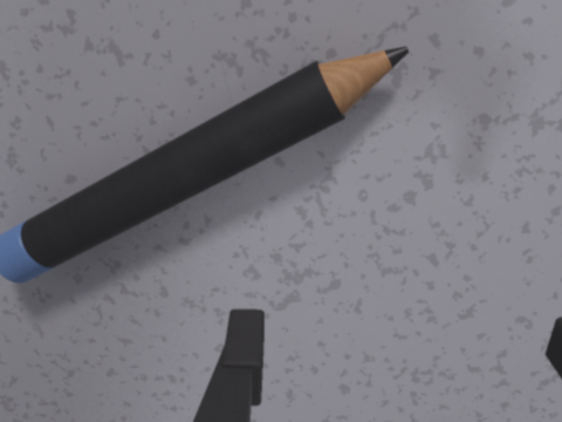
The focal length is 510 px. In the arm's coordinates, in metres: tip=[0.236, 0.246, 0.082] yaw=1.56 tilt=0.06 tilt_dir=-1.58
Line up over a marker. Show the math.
Marker: at (191, 163)
Spot straight below the gripper: (378, 216)
Error right in the image ≈ -0.056 m
Error up in the image ≈ 0.021 m
Image right, in the arm's axes = (cos(yaw), sin(yaw)) = (cos(1.56), sin(1.56)) = (0.011, 1.000)
Image up, in the arm's axes = (-sin(yaw), cos(yaw)) = (-1.000, 0.011)
Move = error right * image right + error up * image up = -0.056 * (0.011, 1.000) + 0.021 * (-1.000, 0.011) = (-0.022, -0.056) m
Goal = tip + move = (0.236, 0.246) + (-0.022, -0.056) = (0.214, 0.190) m
Distance to move = sqrt((-0.022)^2 + (-0.056)^2) = 0.060 m
Lined up before moving (within 0.02 m)? 0.060 >= 0.02, so no
